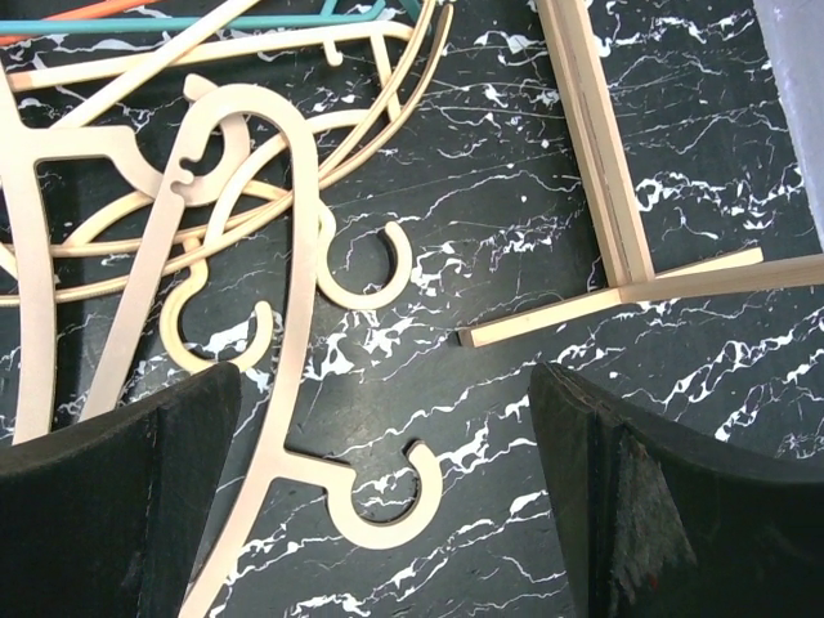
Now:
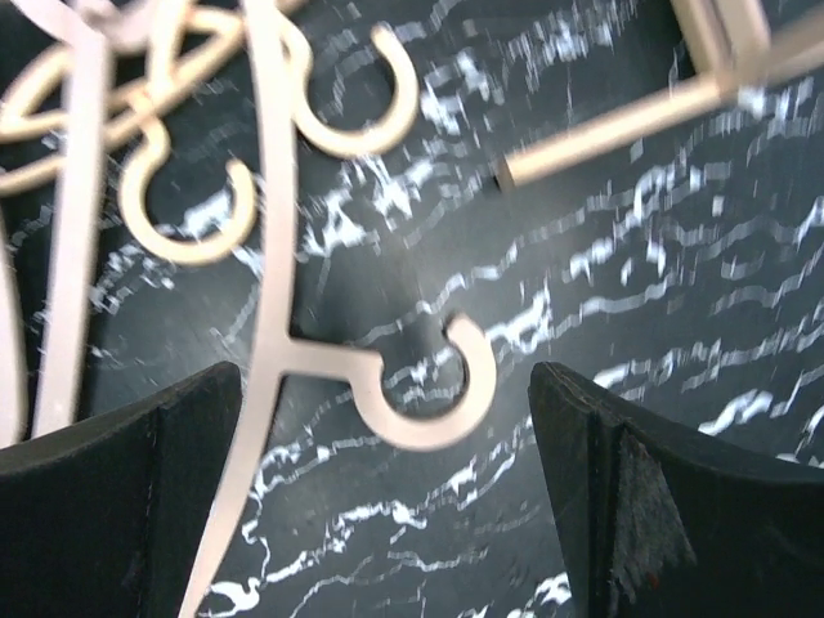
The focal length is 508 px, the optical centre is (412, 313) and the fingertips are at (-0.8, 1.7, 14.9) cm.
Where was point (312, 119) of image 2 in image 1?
[328, 276]
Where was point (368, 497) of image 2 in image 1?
[325, 588]
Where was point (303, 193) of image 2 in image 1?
[311, 331]
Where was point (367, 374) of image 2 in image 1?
[341, 481]
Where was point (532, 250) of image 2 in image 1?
[479, 396]
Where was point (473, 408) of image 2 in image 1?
[419, 516]
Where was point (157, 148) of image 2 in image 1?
[198, 281]
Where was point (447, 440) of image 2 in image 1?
[396, 542]
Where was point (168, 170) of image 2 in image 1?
[201, 300]
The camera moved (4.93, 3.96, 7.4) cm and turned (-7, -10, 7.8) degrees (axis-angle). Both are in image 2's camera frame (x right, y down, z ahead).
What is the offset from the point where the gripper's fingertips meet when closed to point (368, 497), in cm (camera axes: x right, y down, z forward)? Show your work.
Match in image 1: (325, 588)
Lens distortion: small
Corrected for the turn = (325, 588) rotated by (7, 10, -7.8) degrees = (448, 513)
Disparity in x = 448 − 368 = 80 px
Pixels from centre = 448 − 412 = 36 px
Depth = (focal length × move right − pixels from centre × move ahead) / disparity = (508 × 4.93 − 36 × 7.4) / 80 = (2504.44 − 266.4) / 80 = 2238.04 / 80 = 28.0 cm
Right of the camera = (x − centre x) × depth / focal length = (368 − 412) × 28.0 / 508 = -2.4 cm
Down from the camera = (y − centre y) × depth / focal length = (497 − 313) × 28.0 / 508 = 10.1 cm
Offset = (right, down, depth) − fingertips = (-2.4, 10.1, 28.0) − (-0.8, 1.7, 14.9) = (-1.6, 8.4, 13.1) cm
If I closed now, would that point be between the fingertips? no
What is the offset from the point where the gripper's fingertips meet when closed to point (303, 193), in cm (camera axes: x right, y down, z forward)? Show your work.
Match in image 1: (311, 331)
Lens distortion: small
Corrected for the turn = (311, 331) rotated by (7, 10, -7.8) degrees = (400, 276)
Disparity in x = 400 − 303 = 97 px
Pixels from centre = 400 − 412 = -12 px
Depth = (focal length × move right − pixels from centre × move ahead) / disparity = (508 × 4.93 − (-12) × 7.4) / 97 = (2504.44 − (-88.8)) / 97 = 2593.24 / 97 = 26.7 cm
Right of the camera = (x − centre x) × depth / focal length = (303 − 412) × 26.7 / 508 = -5.7 cm
Down from the camera = (y − centre y) × depth / focal length = (193 − 313) × 26.7 / 508 = -6.3 cm
Offset = (right, down, depth) − fingertips = (-5.7, -6.3, 26.7) − (-0.8, 1.7, 14.9) = (-4.9, -8.0, 11.8) cm
If I closed now, would that point be between the fingertips? no
